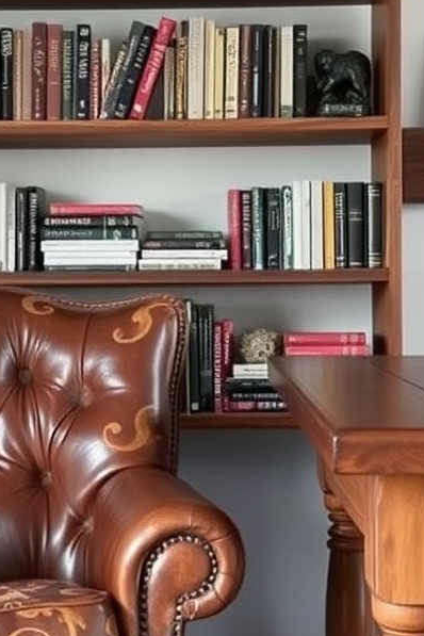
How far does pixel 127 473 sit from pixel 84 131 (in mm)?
772

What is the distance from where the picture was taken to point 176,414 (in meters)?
2.07

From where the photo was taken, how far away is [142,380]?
2046mm

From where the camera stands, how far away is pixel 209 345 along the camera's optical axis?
2.50 m

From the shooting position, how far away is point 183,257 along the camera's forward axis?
2486 mm

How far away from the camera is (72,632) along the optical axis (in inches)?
63.5

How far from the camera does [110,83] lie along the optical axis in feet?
8.09

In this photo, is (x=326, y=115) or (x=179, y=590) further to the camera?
(x=326, y=115)

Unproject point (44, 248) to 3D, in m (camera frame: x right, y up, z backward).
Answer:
(-0.34, 0.14, -2.48)

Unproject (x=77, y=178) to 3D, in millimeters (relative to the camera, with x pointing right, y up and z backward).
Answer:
(-293, 303, -2658)

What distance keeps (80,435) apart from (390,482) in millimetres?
807

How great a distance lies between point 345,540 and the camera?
226cm

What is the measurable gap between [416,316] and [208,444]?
53 centimetres

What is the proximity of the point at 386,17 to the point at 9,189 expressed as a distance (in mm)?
835

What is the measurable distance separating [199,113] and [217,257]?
292mm

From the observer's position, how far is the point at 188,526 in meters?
1.63

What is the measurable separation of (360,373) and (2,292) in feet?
2.15

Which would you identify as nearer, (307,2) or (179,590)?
(179,590)

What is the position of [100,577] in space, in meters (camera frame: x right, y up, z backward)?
(-0.16, -0.38, -1.78)

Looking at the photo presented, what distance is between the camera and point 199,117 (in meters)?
2.48
